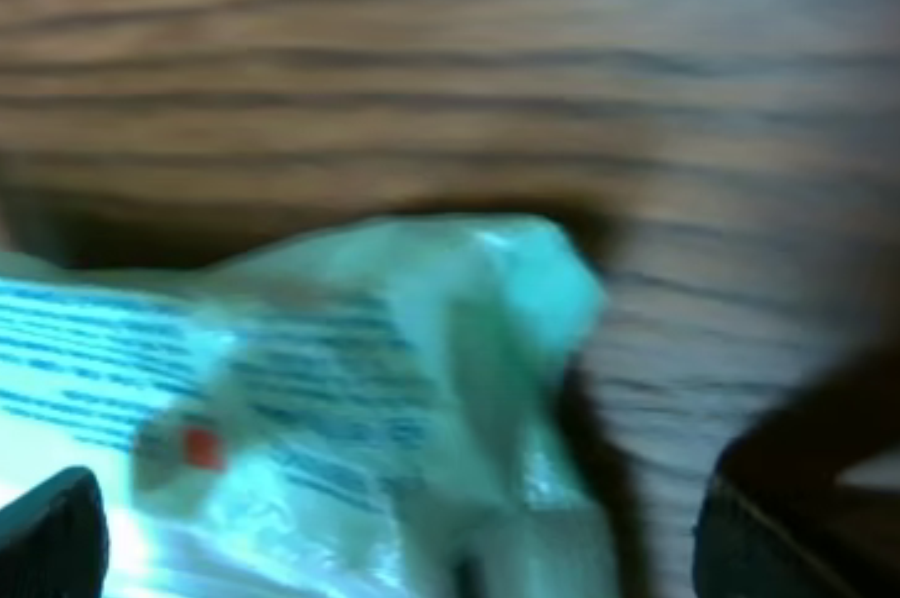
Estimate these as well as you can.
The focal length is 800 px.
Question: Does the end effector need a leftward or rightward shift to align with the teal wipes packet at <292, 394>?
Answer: The teal wipes packet at <292, 394>? left.

